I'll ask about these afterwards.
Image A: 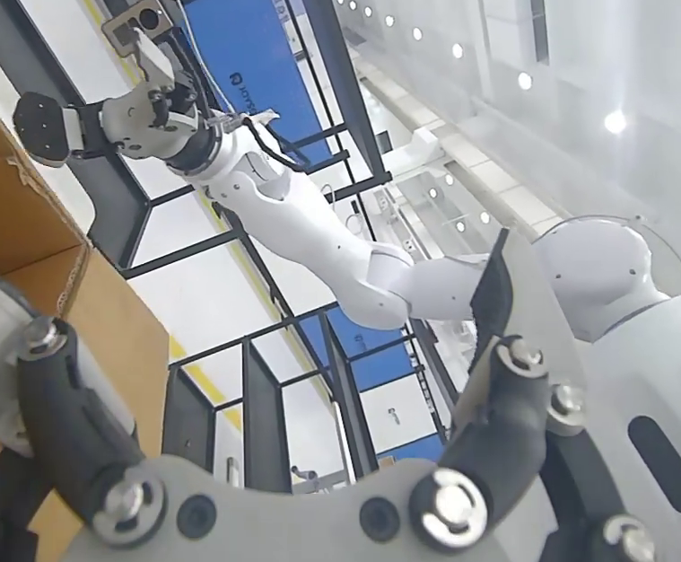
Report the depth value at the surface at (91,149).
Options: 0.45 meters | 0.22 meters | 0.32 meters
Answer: 0.32 meters
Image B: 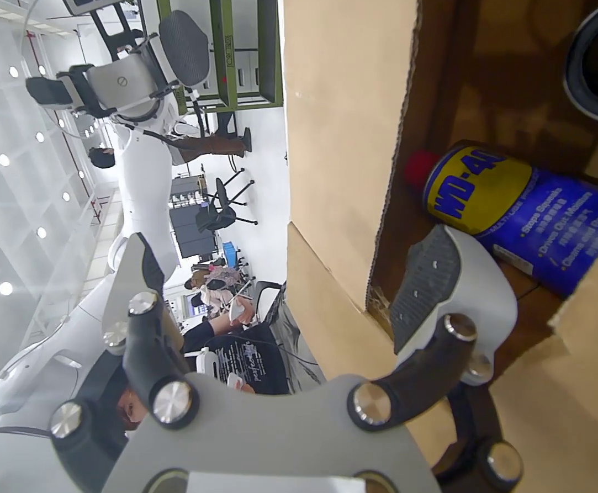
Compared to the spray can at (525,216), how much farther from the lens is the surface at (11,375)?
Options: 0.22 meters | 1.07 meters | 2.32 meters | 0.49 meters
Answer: 0.22 meters
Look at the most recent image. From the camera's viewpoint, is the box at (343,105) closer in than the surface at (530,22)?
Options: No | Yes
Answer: Yes
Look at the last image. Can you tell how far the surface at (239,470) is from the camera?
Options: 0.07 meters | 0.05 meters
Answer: 0.05 meters
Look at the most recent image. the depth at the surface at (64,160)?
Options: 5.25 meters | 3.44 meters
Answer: 5.25 meters
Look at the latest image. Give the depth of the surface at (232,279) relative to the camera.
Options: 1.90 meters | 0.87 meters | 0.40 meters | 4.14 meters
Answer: 4.14 meters
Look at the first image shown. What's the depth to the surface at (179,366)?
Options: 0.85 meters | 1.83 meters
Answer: 1.83 meters
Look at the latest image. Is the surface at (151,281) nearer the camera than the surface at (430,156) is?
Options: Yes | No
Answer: Yes
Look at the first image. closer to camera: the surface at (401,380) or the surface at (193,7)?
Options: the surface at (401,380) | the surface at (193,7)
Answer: the surface at (193,7)
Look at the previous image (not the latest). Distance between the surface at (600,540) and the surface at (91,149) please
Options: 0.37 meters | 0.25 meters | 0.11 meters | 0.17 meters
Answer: 0.37 meters
